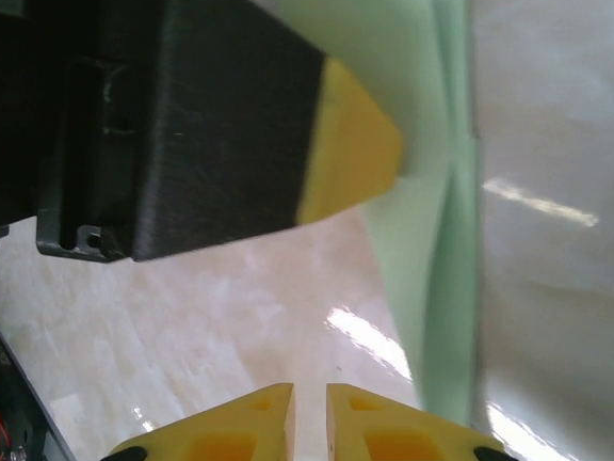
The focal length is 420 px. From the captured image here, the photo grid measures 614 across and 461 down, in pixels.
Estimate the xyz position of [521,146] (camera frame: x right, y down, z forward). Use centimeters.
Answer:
(5.3, -2.1, 10.4)

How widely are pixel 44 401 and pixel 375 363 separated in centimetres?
28.8

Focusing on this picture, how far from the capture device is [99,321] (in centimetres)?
24.3

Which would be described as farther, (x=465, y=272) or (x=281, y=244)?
(x=281, y=244)

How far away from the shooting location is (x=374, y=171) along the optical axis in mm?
103

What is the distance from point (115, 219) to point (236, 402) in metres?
0.045

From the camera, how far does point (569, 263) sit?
9.7 cm

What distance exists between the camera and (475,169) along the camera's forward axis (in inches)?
4.35

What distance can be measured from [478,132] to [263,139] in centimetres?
6.2

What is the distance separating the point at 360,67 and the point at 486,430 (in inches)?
4.37

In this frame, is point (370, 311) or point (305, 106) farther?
point (370, 311)

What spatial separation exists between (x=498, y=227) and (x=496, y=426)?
52 mm

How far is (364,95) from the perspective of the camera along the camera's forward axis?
92 mm

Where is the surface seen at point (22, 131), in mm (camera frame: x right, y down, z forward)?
(-49, -17, 73)

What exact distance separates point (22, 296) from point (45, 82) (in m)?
0.313

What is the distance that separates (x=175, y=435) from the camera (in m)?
0.067

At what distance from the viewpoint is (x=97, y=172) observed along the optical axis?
8.5 cm

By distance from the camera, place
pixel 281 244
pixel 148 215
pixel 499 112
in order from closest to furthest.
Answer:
pixel 148 215 → pixel 499 112 → pixel 281 244

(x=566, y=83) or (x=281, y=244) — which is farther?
(x=281, y=244)

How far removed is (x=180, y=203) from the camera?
79mm

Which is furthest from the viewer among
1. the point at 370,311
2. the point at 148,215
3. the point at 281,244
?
the point at 281,244

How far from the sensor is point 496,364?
108mm

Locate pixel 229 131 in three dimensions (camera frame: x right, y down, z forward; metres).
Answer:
(-0.014, -0.018, 0.078)
